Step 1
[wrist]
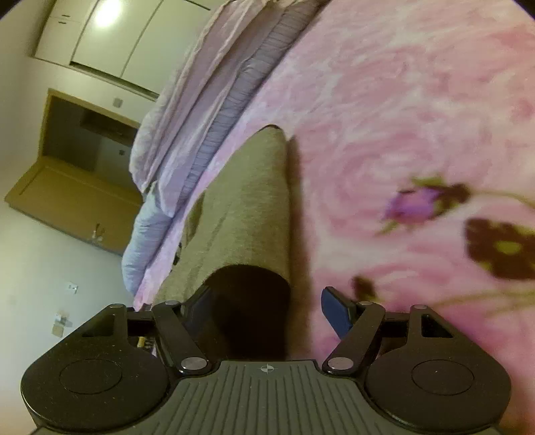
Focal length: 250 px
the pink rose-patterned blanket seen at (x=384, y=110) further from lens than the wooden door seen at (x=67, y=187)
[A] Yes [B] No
[B] No
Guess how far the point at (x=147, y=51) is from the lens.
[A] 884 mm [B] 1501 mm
[B] 1501 mm
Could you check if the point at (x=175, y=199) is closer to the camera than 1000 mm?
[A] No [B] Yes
[B] Yes
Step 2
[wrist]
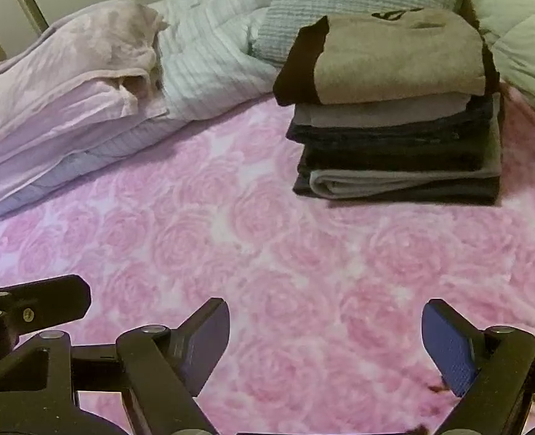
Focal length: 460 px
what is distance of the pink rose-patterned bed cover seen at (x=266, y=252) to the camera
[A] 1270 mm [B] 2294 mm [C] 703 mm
[C] 703 mm
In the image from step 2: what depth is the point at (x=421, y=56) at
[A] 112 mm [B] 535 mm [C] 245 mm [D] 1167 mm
[B] 535 mm
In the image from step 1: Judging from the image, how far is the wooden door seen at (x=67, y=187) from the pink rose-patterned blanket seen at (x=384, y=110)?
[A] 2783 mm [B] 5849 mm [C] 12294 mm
[A] 2783 mm
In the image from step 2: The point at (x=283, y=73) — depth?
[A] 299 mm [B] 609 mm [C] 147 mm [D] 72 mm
[B] 609 mm
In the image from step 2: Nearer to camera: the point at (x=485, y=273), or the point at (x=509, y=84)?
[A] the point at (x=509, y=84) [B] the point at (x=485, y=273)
[B] the point at (x=485, y=273)
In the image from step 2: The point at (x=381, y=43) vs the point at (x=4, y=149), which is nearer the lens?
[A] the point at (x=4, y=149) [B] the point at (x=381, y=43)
[B] the point at (x=381, y=43)
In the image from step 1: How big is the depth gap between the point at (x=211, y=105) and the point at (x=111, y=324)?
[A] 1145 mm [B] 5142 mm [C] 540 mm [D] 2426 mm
[C] 540 mm
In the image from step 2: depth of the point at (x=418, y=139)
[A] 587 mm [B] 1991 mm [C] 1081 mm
[A] 587 mm
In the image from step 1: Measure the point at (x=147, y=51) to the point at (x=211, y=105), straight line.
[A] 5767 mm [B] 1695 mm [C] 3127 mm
[B] 1695 mm
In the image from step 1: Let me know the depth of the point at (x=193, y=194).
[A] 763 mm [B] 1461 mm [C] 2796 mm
[A] 763 mm
